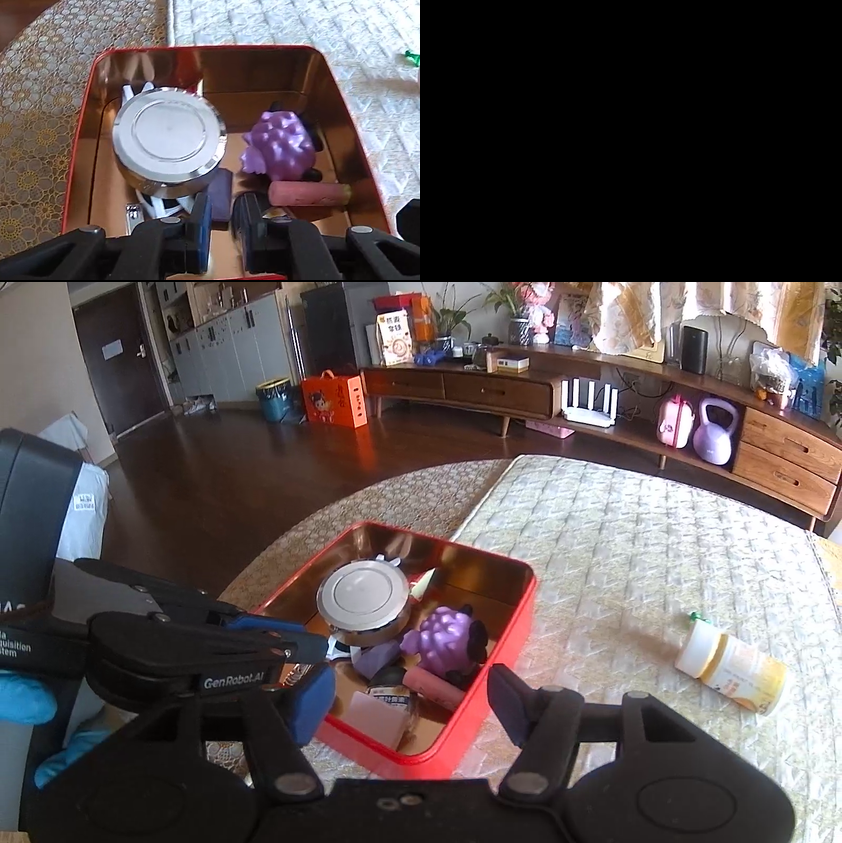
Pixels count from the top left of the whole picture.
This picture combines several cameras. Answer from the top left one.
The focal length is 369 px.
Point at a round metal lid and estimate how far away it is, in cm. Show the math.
Position in the image: (168, 131)
Endpoints: (113, 123), (219, 161)
Size in the image = √((219 − 113)² + (161 − 123)²) = 113 px
Real size ≈ 7.3 cm
Distance = focal length × real size ÷ size in the image = 369 × 7.3 ÷ 113 = 23.8 cm
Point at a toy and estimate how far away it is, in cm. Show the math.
Position in the image: (279, 144)
Endpoints: (278, 110), (278, 181)
Size in the image = 181 − 110 = 71 px
Real size ≈ 4.8 cm
Distance = focal length × real size ÷ size in the image = 369 × 4.8 ÷ 71 = 24.9 cm
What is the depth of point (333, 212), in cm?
25.3
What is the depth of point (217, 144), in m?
0.239
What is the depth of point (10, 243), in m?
0.229
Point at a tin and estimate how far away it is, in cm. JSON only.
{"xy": [220, 55], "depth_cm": 29.1}
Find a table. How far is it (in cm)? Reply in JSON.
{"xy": [23, 161], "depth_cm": 27.8}
